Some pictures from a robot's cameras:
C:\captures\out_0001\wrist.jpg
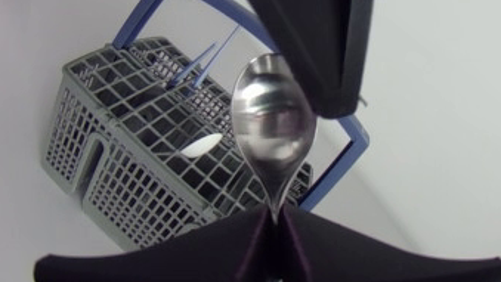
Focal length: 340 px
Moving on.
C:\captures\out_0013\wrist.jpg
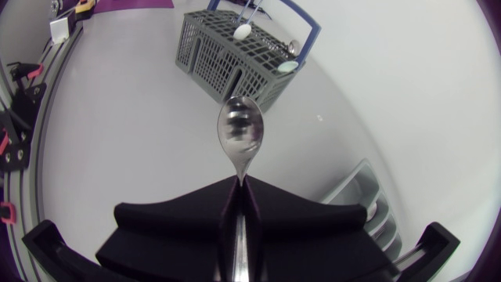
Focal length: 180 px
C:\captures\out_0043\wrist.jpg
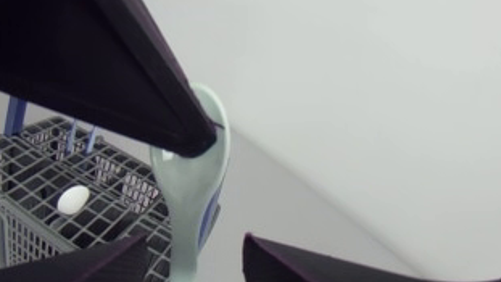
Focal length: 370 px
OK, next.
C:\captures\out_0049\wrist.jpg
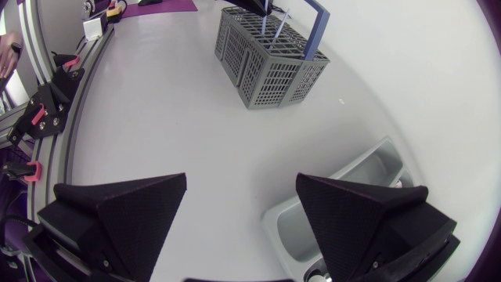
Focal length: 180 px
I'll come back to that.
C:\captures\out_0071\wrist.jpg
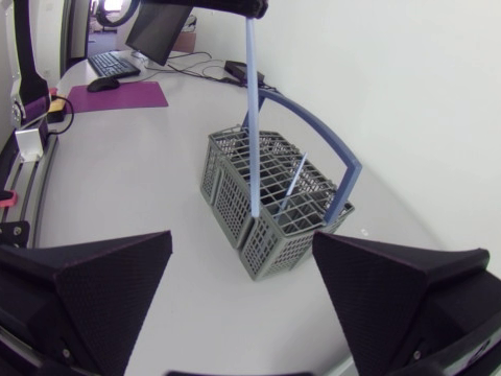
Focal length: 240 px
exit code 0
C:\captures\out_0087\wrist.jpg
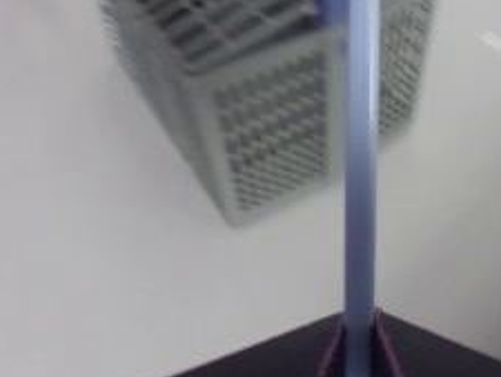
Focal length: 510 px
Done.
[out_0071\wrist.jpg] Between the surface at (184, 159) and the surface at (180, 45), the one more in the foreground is the surface at (184, 159).
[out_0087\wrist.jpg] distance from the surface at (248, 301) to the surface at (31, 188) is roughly 0.181 m
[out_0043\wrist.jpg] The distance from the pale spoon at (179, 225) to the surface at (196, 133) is 0.043 m.
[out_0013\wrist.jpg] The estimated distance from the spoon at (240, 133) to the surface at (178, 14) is 0.632 m.
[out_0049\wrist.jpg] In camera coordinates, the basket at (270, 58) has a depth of 0.231 m.
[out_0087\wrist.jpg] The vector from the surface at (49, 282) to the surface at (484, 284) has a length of 0.257 m.
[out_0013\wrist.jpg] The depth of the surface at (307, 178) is 0.318 m.
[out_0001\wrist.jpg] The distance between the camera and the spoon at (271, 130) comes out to 0.098 m.
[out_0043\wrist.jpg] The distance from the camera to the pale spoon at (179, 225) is 0.131 m.
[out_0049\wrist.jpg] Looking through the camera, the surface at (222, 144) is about 0.270 m away.
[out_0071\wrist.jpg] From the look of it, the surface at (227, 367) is 0.228 m from the camera.
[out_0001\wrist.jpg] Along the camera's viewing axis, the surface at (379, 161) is 0.695 m out.
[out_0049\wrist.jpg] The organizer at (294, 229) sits 0.213 m from the camera.
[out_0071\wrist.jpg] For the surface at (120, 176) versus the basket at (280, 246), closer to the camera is the basket at (280, 246).
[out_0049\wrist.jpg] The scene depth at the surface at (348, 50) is 0.622 m.
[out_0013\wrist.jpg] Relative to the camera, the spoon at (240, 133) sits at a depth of 0.097 m.
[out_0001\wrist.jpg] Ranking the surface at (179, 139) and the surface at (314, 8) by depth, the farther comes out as the surface at (179, 139).
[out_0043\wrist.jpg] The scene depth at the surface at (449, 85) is 0.578 m.
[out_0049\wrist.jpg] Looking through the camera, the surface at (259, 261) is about 0.180 m away.
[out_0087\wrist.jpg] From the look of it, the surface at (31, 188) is 0.340 m from the camera.
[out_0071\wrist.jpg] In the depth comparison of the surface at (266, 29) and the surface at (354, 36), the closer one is the surface at (354, 36).
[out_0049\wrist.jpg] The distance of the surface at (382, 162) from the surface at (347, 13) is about 0.655 m.
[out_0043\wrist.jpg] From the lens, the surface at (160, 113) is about 0.100 m away.
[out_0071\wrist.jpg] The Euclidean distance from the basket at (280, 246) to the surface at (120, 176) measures 0.334 m.
